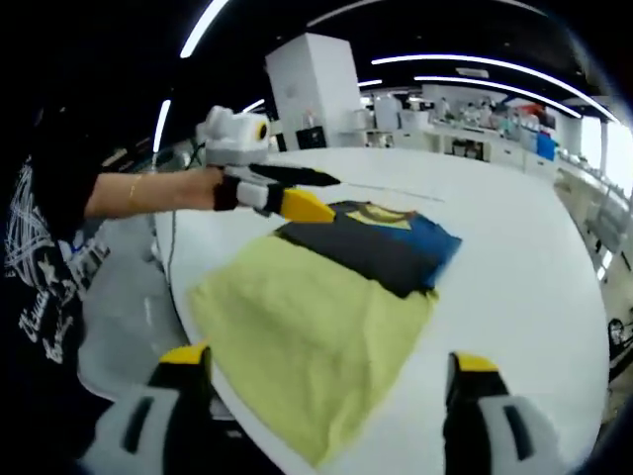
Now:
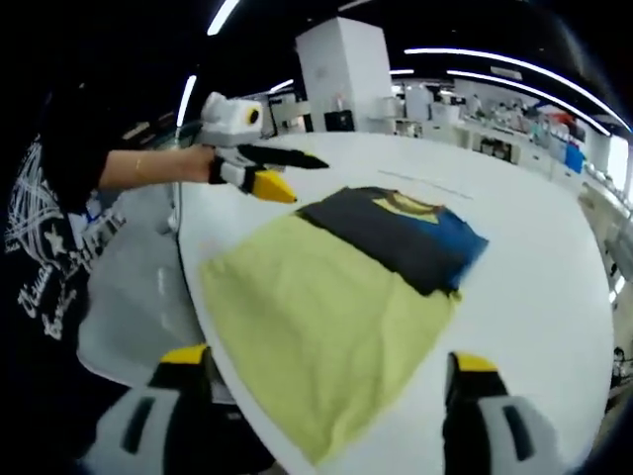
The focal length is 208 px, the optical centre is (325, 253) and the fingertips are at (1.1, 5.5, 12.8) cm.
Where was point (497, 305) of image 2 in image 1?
[476, 299]
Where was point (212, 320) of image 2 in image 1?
[203, 340]
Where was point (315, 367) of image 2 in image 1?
[306, 374]
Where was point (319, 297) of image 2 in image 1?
[303, 310]
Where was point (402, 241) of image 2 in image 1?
[376, 250]
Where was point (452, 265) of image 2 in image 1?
[426, 267]
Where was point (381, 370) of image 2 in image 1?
[367, 374]
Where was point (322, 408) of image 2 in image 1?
[316, 412]
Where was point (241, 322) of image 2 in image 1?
[232, 339]
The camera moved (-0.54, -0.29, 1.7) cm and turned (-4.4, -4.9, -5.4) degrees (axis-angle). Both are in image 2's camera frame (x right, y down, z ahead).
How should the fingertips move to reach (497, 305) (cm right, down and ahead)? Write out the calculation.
Same point in image 1: (476, 299)
Lens distortion: too large to triangulate
Estimated depth ~ 19.6 cm
Right of the camera ~ 22.5 cm
Down from the camera ~ 6.7 cm
Offset = (right, down, depth) - fingertips = (22.5, 6.7, 19.6) - (1.1, 5.5, 12.8) = (21.4, 1.2, 6.8) cm
Is that point where the fingertips would close? no
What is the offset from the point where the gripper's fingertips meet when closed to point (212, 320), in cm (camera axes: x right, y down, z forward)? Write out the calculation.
Same point in image 1: (203, 340)
Lens distortion: too large to triangulate
Estimated depth ~ 25.5 cm
Right of the camera ~ -16.2 cm
Down from the camera ~ 9.5 cm
Offset = (right, down, depth) - fingertips = (-16.2, 9.5, 25.5) - (1.1, 5.5, 12.8) = (-17.3, 4.0, 12.7) cm
Is that point where the fingertips would close? no
